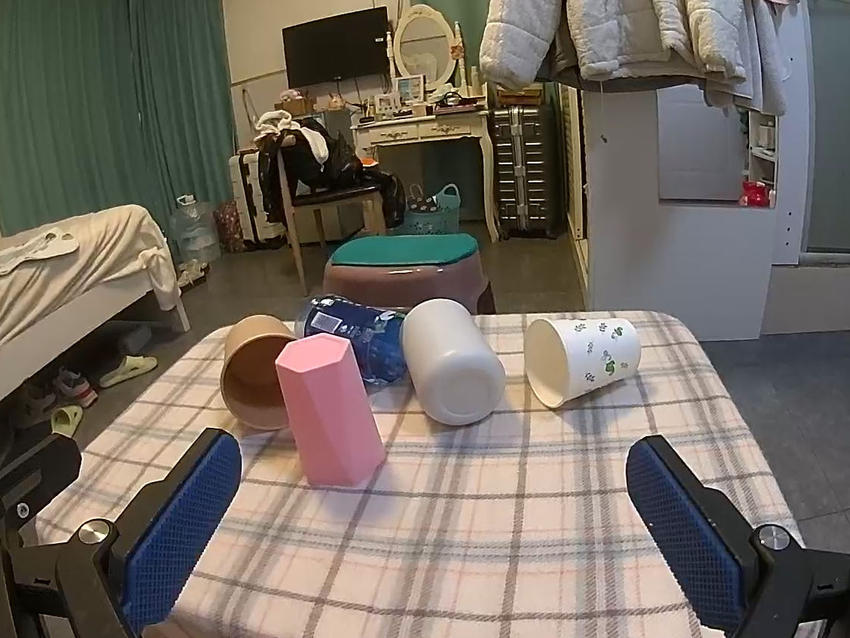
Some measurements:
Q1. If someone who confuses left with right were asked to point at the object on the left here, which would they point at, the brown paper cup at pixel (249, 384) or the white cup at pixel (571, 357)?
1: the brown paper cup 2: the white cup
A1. 2

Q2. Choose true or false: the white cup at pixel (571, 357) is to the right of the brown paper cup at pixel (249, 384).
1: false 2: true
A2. 2

